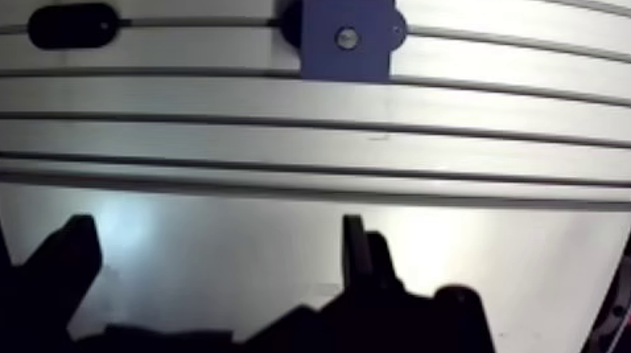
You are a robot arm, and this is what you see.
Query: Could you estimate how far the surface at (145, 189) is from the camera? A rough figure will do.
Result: 53cm.
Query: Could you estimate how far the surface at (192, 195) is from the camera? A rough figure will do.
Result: 53cm.
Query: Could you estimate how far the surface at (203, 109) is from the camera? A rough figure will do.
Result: 50cm.
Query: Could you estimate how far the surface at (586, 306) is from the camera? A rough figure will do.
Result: 59cm.
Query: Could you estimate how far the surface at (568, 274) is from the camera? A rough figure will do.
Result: 57cm.
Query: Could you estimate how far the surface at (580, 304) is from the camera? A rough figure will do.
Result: 59cm.
